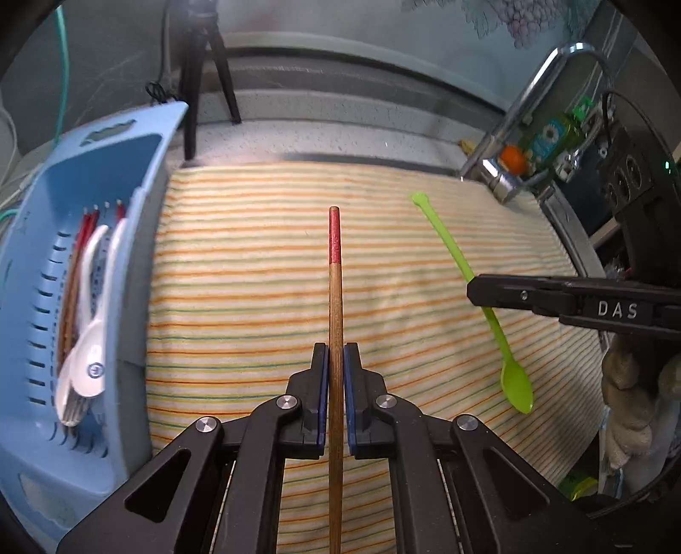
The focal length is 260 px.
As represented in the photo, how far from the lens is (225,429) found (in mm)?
68

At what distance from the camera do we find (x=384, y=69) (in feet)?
1.07

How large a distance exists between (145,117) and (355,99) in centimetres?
29.1

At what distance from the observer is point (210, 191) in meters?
0.19

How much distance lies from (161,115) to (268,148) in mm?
148

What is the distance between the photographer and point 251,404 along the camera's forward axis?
136mm

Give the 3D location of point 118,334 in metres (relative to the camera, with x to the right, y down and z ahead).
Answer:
(-0.108, 0.025, 0.094)

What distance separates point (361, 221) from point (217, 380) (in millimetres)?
164

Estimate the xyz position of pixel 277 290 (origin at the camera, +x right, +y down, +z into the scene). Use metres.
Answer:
(-0.039, 0.005, 0.173)

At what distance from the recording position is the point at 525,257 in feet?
0.84

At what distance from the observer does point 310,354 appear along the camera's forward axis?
0.522 feet

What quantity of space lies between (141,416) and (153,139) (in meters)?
0.21

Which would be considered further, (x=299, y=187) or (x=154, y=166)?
(x=299, y=187)

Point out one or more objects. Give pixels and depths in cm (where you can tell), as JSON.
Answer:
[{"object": "black tripod", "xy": [199, 64]}, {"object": "chrome tap", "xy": [531, 93]}, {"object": "blue slotted basket", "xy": [141, 162], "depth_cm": 17.1}, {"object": "striped cloth", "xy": [238, 298], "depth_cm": 16.3}, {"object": "green spoon", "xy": [450, 243]}, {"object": "dish-soap bottle", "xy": [553, 136]}]

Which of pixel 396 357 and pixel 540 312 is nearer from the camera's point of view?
pixel 540 312

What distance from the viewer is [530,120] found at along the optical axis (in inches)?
16.82

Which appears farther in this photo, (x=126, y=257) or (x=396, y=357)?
(x=396, y=357)

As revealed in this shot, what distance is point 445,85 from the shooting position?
360mm
